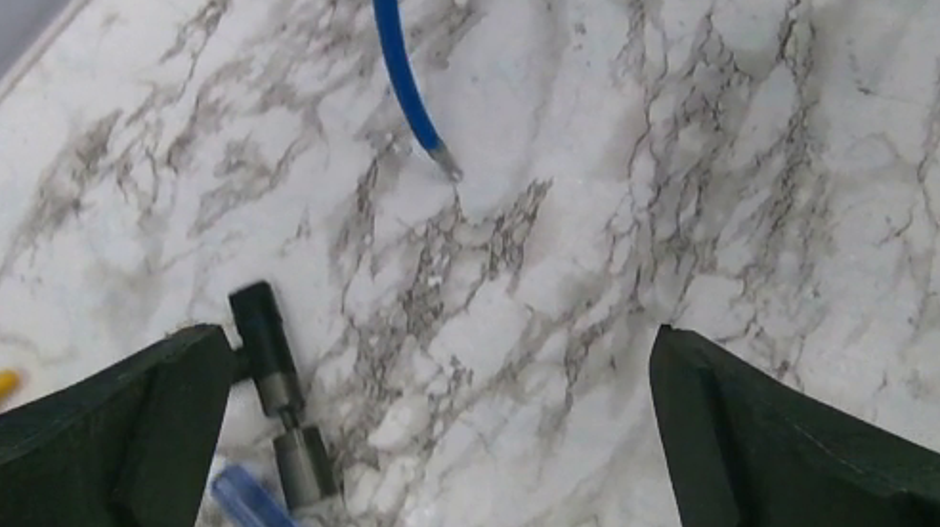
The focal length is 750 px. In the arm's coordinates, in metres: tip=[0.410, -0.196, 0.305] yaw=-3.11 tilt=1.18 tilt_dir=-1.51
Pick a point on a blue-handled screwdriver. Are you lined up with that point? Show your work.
Blue-handled screwdriver: pixel (243, 497)
Spot straight below the gripper: (499, 438)
Gap right in the picture ≈ -0.138 m
Gap up in the picture ≈ -0.033 m
Picture right, in the arm's axes = (cos(yaw), sin(yaw)) = (cos(-3.11), sin(-3.11)) = (-1.000, -0.032)
Picture up, in the arm's axes = (-sin(yaw), cos(yaw)) = (0.032, -1.000)
Move = gap right × picture right + gap up × picture up = -0.138 × (-1.000, -0.032) + (-0.033) × (0.032, -1.000) = (0.137, 0.037) m
Target = tip + move = (0.410, -0.196) + (0.137, 0.037) = (0.547, -0.159) m
Length of the move = √(0.137² + 0.037²) = 0.142 m
Lined up (within 0.02 m)? 0.142 ≥ 0.02, so no
